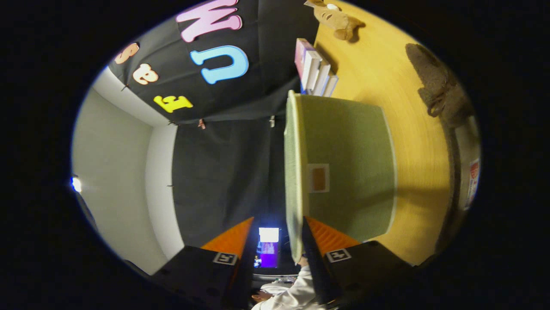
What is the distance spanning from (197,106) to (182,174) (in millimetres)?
717

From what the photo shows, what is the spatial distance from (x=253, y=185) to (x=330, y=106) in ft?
3.15

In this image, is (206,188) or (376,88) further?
(206,188)

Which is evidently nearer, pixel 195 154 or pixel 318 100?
pixel 318 100

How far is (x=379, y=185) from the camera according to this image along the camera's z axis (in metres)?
0.17

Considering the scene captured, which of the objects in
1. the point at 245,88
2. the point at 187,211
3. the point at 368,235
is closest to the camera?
the point at 368,235

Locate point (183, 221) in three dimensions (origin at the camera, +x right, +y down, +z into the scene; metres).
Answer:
(-0.917, 0.676, 1.001)

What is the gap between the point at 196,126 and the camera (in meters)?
1.19

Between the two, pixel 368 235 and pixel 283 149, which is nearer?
pixel 368 235

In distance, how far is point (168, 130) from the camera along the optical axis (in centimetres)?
126.6

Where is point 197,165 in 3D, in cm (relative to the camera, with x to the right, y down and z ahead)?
(-72.4, 5.6, 110.2)

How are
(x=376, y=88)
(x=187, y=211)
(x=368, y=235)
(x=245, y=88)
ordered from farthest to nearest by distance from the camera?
(x=187, y=211) → (x=245, y=88) → (x=376, y=88) → (x=368, y=235)

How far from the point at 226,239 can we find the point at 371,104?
34.5 centimetres

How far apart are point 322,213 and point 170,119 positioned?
1.65m

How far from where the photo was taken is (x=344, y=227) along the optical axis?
0.512 feet

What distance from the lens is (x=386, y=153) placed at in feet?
0.58

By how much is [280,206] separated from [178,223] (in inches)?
41.83

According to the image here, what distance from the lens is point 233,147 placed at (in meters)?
1.12

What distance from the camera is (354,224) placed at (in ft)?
0.52

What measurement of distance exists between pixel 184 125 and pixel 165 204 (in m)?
1.00

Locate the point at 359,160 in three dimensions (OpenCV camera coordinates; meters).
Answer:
(0.110, 0.000, 0.170)

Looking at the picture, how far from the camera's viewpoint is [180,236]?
1.03 meters

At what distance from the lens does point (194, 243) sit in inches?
37.63
